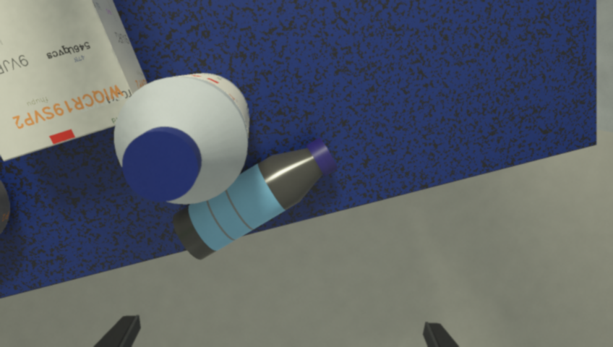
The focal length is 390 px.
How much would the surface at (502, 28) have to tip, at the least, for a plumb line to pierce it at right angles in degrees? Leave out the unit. 0
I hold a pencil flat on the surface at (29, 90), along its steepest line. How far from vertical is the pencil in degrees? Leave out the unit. 90
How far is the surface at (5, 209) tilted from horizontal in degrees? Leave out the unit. 90
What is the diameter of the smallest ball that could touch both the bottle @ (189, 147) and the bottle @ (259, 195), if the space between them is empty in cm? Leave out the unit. 1.7
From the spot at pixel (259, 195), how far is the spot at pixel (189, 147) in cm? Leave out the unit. 14.6
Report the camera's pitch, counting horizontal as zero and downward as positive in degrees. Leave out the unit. 73
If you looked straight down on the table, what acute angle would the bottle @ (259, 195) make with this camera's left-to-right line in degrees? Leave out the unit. 30
